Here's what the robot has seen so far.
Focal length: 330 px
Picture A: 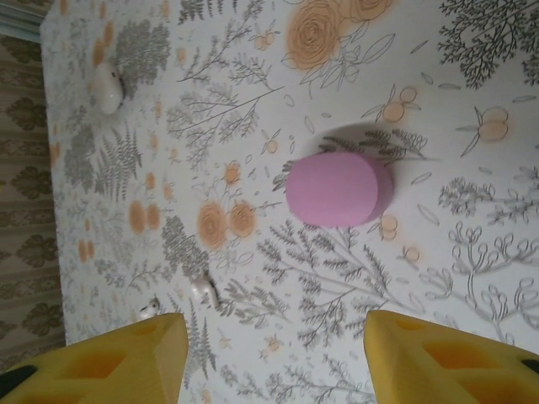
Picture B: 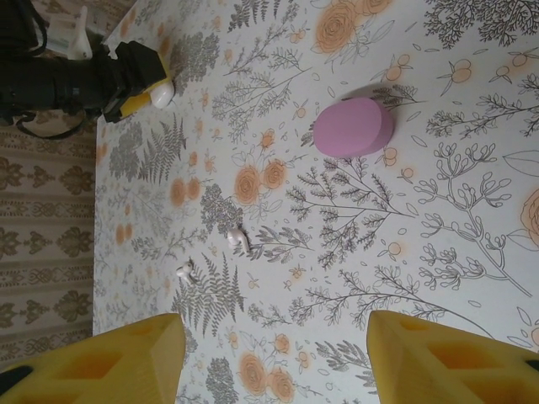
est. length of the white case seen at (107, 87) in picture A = 5.7 cm
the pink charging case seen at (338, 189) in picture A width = 4.0 cm
